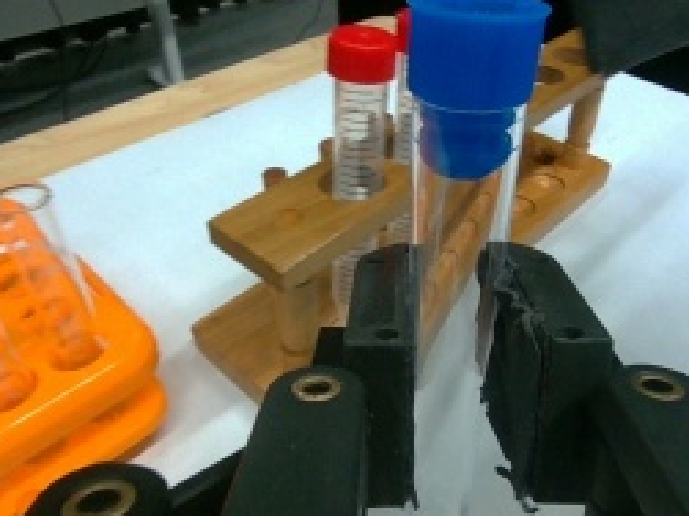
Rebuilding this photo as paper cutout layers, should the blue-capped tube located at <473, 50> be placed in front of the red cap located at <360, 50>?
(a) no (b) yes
b
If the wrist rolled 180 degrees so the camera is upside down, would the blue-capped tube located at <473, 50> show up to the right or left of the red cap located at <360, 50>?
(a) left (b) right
a
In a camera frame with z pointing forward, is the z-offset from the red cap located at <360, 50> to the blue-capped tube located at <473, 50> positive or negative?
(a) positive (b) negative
b
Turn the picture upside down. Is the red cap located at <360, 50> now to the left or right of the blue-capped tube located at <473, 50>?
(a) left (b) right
b
